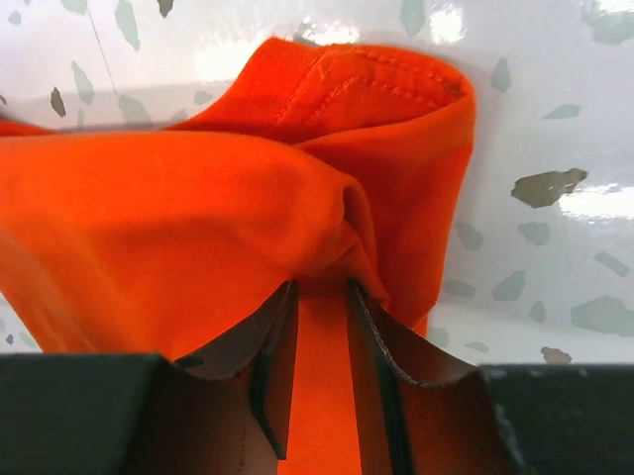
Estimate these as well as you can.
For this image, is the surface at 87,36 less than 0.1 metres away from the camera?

No.

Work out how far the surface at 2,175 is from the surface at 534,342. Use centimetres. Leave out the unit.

21.8

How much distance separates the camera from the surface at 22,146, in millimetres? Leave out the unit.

150

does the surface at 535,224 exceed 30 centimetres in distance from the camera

No.

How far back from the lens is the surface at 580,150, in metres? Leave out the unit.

0.109

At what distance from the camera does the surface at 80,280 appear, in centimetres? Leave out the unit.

17.4

